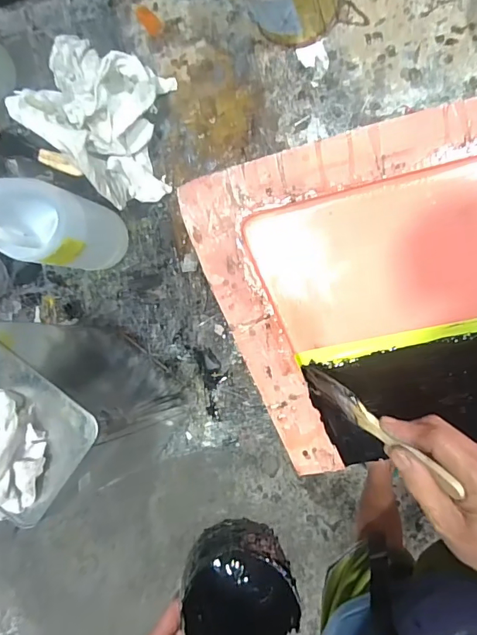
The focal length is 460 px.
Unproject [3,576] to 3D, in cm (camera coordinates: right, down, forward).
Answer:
(-72.4, 81.0, 148.8)

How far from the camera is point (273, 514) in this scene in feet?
4.223

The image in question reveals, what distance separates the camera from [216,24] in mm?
563

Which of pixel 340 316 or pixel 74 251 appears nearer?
pixel 340 316

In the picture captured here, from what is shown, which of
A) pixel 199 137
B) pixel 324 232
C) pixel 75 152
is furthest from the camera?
pixel 199 137

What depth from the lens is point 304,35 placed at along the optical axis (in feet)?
1.711

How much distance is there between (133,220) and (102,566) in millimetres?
1254

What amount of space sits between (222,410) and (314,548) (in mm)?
920

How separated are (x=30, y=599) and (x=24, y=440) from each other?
1423mm

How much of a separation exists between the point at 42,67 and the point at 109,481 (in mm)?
1115

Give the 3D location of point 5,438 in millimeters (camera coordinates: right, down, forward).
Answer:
(-167, 88, 348)

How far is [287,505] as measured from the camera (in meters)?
1.279

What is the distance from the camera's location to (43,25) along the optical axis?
24.38 inches

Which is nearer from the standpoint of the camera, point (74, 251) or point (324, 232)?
point (324, 232)

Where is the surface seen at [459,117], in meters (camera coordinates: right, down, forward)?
(0.173, -0.156, 0.345)

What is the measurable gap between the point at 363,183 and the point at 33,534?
1.501m

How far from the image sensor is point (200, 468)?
1333 mm

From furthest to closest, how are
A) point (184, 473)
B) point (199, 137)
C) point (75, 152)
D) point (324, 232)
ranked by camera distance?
1. point (184, 473)
2. point (199, 137)
3. point (75, 152)
4. point (324, 232)

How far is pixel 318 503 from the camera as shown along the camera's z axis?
4.135 feet

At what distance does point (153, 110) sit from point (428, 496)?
527 millimetres

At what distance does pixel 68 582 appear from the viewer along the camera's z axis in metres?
1.438

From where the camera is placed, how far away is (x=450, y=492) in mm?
301

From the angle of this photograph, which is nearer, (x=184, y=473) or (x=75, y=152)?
(x=75, y=152)
